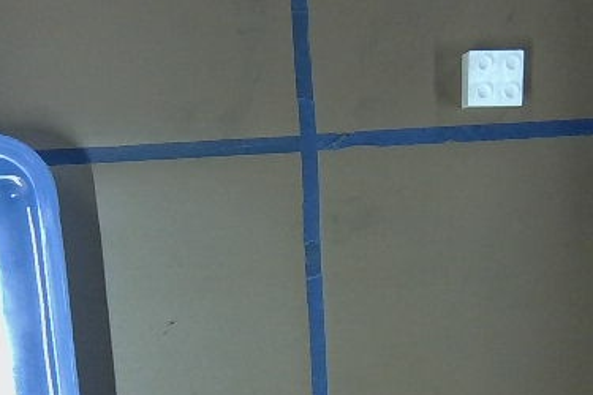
Input: Does the block at (492,71) measure less than 6.3 centimeters from side to side? (yes/no)
Output: Yes.
Input: Give me the depth of the block at (492,71).
Output: I'd say 42.6 centimeters.
